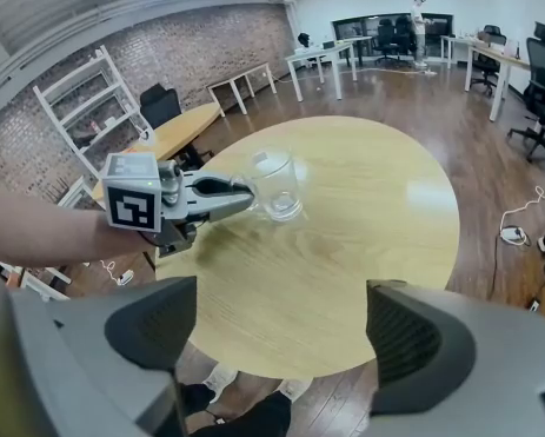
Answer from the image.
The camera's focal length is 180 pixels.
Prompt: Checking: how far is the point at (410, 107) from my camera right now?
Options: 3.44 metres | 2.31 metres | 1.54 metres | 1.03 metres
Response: 1.54 metres

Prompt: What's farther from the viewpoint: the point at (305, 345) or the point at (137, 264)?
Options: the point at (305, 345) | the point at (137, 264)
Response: the point at (137, 264)

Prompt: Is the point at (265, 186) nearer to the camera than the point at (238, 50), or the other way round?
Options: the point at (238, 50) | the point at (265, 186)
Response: the point at (265, 186)

